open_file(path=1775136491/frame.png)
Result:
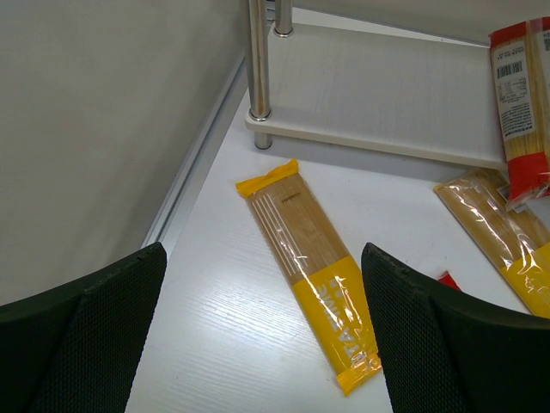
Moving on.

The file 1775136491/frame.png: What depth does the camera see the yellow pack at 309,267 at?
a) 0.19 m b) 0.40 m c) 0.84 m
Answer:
b)
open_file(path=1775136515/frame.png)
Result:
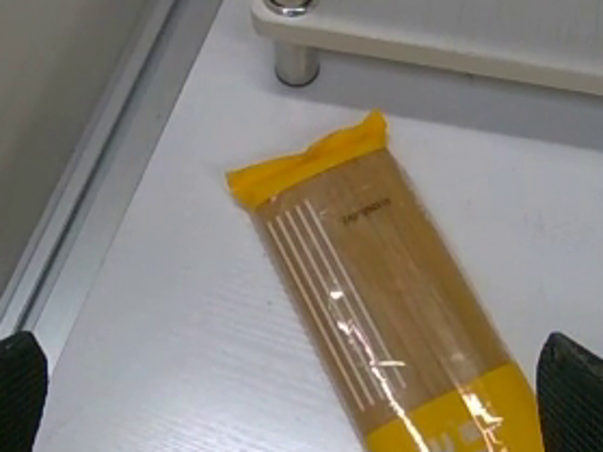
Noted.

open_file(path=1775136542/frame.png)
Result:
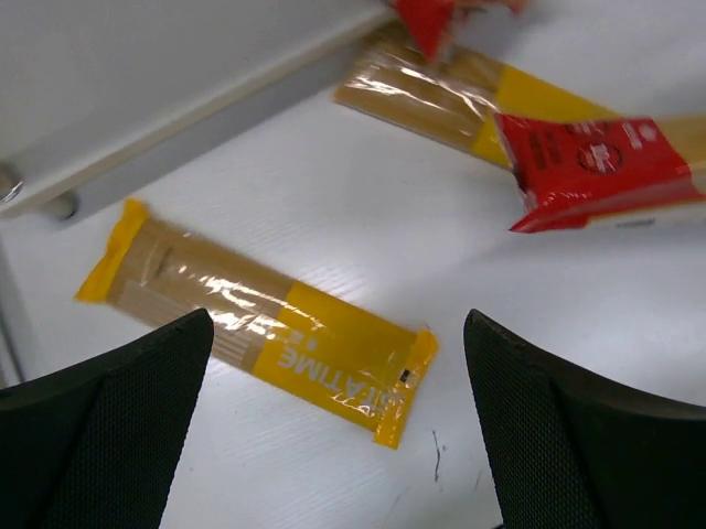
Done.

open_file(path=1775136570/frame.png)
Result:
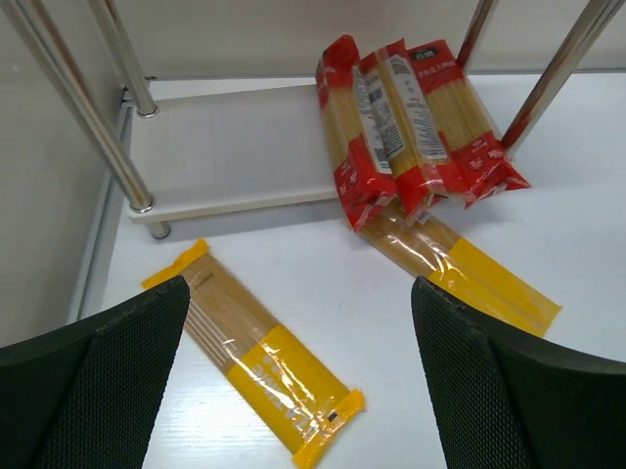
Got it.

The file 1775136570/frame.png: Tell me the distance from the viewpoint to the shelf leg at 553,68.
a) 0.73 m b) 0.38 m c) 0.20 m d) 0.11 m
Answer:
b)
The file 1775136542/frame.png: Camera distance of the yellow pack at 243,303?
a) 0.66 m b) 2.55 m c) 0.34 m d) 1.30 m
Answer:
c)
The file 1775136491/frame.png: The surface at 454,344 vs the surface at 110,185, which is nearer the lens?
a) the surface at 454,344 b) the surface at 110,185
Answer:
a)
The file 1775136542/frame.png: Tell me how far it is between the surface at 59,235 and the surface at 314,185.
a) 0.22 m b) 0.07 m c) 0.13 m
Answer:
a)
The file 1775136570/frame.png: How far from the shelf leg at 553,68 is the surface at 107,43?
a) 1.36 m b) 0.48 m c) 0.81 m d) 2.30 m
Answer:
b)
